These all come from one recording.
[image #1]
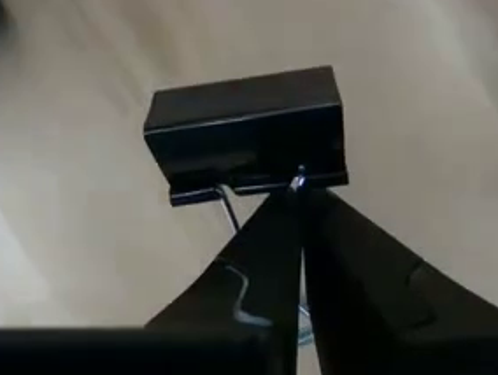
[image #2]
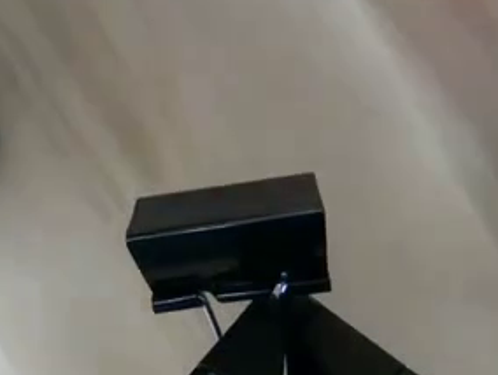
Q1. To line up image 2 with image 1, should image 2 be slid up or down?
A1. Up.

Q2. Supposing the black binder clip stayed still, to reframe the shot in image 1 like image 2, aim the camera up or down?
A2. Up.

